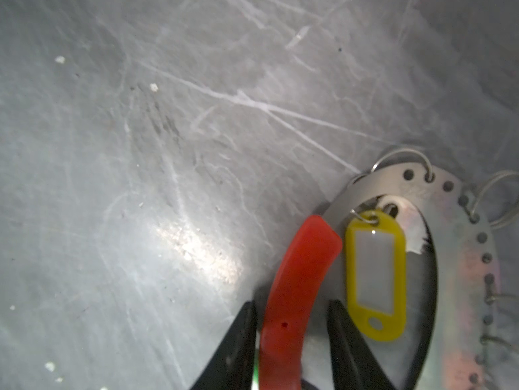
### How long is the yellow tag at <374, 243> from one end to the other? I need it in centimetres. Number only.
5.0

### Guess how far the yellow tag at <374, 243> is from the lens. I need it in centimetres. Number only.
8.9

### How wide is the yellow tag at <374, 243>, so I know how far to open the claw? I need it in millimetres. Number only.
23

